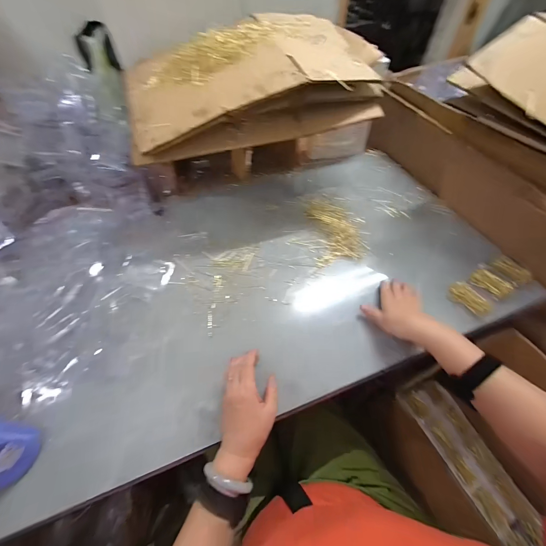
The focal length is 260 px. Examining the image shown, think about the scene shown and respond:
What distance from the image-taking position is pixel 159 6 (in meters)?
0.673

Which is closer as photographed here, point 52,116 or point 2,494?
point 2,494

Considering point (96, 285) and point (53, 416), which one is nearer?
point (53, 416)

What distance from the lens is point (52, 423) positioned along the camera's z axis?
1.312 feet

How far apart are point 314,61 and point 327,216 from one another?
316 mm

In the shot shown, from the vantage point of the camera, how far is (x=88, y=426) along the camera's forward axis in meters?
0.402

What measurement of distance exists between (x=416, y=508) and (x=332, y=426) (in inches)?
7.07

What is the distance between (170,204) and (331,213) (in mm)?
417

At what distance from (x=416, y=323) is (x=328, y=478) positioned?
1.136 feet

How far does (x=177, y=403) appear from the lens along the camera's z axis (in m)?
0.415

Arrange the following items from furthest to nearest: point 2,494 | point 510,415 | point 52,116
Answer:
1. point 52,116
2. point 2,494
3. point 510,415

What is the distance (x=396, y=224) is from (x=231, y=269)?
0.464 metres

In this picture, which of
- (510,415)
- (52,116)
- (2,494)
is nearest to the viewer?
(510,415)

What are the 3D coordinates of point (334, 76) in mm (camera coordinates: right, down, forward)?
(118, -379, 500)

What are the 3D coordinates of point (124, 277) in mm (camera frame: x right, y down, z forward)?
(-303, 10, 530)

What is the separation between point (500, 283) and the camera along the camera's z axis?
0.534 metres

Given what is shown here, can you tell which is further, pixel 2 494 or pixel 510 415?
pixel 2 494

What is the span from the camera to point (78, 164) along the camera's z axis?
59.9cm

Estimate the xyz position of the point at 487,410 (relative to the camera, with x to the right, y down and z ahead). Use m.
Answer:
(0.279, 0.179, 0.336)

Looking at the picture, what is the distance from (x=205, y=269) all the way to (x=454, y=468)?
848 millimetres

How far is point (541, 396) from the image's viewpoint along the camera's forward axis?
0.301 metres

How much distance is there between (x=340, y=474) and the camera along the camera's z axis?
0.495 m

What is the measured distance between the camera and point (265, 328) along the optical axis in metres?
0.493
